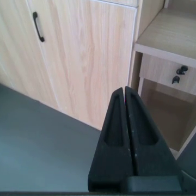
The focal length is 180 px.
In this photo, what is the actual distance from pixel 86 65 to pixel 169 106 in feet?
1.821

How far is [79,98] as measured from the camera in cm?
85.5

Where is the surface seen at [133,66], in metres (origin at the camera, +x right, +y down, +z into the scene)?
(0.117, -0.104, 0.604)

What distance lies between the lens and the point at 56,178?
862 millimetres

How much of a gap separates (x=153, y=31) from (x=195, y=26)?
0.483 ft

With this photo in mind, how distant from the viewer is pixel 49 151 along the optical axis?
0.946 m

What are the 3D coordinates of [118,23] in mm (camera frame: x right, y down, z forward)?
(59, -213, 527)

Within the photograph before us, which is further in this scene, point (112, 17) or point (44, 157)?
point (44, 157)

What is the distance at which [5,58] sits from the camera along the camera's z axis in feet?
3.087

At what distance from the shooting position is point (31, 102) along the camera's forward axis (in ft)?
3.755

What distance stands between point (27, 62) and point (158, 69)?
60.6 cm

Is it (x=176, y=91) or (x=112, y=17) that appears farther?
(x=176, y=91)

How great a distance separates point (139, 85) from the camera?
666 millimetres

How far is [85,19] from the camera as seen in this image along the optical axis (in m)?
0.571

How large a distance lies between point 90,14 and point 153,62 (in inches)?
9.45

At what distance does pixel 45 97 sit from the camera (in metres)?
1.004

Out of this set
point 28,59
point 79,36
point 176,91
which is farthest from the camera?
point 176,91
